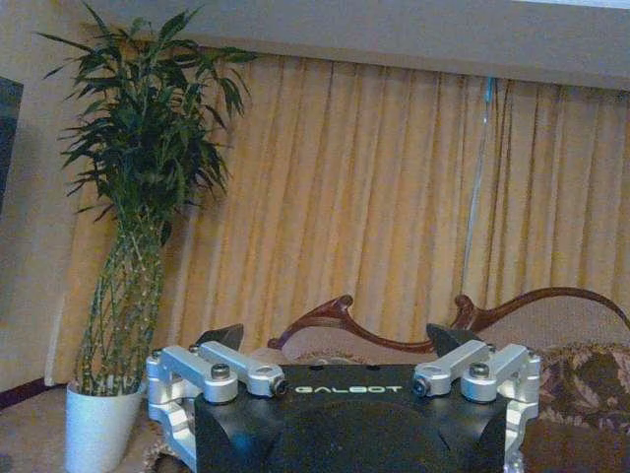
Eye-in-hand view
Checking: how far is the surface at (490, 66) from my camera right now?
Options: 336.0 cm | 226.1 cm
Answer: 226.1 cm
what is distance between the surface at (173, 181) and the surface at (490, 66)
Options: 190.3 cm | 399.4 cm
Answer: 190.3 cm
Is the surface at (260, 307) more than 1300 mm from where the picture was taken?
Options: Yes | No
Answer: Yes
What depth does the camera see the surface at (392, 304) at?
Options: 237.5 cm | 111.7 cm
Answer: 237.5 cm
